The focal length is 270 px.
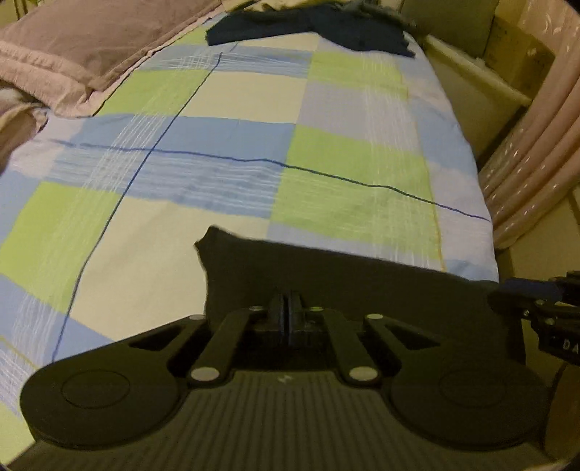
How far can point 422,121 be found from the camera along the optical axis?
13.07 inches

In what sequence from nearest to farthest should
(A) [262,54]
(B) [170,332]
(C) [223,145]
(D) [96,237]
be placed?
(B) [170,332] → (D) [96,237] → (C) [223,145] → (A) [262,54]

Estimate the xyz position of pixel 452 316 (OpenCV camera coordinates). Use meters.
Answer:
(0.123, 0.062, 0.165)

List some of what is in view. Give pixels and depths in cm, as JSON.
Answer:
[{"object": "navy garment", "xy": [311, 27], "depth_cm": 50.4}, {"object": "black garment", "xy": [326, 268], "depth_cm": 18.5}, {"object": "checked bed sheet", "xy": [326, 145], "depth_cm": 28.8}]

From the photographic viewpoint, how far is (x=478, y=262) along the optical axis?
215 mm

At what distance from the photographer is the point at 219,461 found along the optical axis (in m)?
0.034

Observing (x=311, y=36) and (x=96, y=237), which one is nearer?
(x=96, y=237)

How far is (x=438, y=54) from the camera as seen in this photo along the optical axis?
0.641 metres

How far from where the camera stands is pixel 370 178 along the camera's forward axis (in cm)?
26.4

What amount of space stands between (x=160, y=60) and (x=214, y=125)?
29.2cm

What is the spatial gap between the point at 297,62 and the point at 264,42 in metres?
0.129

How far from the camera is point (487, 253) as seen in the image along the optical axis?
8.76 inches

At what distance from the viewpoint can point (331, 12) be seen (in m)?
0.483

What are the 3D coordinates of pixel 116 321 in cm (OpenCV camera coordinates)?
(-13.6, 7.2, 18.0)

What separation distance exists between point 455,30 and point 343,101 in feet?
2.445

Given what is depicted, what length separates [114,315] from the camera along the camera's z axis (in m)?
0.182

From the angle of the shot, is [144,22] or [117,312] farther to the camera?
[144,22]

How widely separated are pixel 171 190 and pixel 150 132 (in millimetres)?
118
